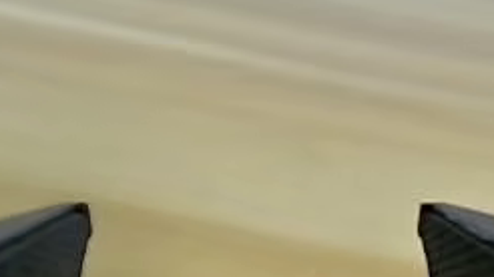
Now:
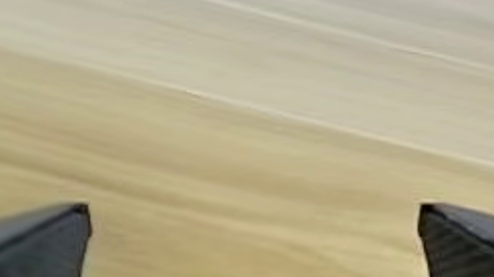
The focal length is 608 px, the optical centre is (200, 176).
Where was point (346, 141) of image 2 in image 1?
hidden
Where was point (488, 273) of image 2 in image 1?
on the gripper
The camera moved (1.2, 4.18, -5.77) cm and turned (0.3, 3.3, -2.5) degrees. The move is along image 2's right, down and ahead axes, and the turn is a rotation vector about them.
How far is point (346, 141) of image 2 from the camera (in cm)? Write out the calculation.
Same point in image 1: hidden, so can't triangulate
Depth ≈ 26.8 cm
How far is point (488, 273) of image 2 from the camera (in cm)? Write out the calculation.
Same point in image 1: it moves with the camera, so can't triangulate
Depth ≈ 7.5 cm
